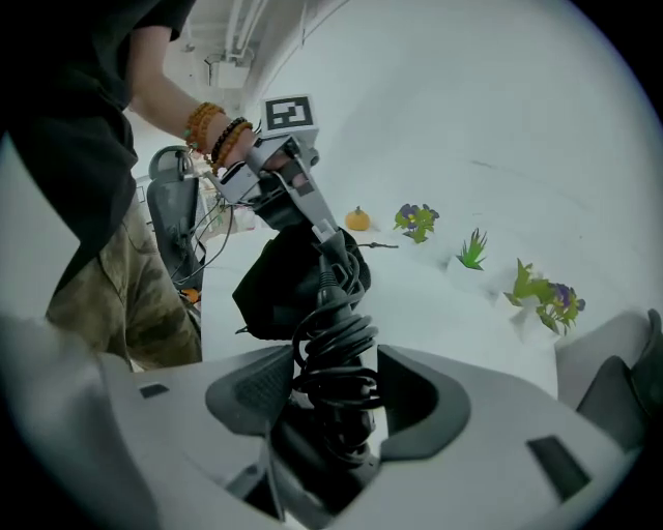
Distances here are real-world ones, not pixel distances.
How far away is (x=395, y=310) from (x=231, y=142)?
356mm

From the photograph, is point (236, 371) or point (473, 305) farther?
point (473, 305)

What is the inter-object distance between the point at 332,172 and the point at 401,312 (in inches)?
30.69

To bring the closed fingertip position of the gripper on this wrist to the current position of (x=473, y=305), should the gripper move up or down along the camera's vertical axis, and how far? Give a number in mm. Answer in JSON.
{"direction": "down", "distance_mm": 34}

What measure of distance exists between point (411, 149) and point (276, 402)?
63.8 centimetres

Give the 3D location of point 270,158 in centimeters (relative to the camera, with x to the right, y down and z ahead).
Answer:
(-7.4, -12.7, 15.3)

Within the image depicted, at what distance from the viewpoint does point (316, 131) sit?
14.7 cm

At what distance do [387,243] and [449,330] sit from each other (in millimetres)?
347

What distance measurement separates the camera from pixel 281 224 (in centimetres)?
22.2

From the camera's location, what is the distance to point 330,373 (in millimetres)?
95

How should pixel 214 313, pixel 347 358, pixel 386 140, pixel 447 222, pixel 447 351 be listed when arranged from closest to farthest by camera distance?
pixel 347 358 < pixel 447 351 < pixel 214 313 < pixel 447 222 < pixel 386 140

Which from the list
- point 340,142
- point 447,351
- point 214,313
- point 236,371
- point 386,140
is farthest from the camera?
point 340,142

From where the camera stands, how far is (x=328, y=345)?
0.10 m

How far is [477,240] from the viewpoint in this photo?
28.3 centimetres

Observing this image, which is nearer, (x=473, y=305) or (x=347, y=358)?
(x=347, y=358)

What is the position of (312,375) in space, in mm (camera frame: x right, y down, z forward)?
(-15, 75, 96)

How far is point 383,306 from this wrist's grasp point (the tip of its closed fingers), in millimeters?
194

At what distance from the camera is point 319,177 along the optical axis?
864mm

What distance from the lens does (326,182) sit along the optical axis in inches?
32.09

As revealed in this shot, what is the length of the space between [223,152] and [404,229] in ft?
1.38

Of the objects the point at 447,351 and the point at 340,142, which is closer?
the point at 447,351

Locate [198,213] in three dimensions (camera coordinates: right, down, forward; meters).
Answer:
(-2.604, -1.041, 2.347)

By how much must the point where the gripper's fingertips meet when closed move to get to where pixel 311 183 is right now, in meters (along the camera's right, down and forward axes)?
(-0.019, -0.148, 0.056)

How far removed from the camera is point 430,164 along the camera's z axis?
37.4 centimetres

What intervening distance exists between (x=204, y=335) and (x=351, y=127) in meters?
0.87

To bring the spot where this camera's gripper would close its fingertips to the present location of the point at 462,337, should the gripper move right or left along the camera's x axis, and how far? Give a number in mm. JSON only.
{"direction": "right", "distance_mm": 232}

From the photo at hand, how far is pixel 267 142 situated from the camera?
5.20 inches
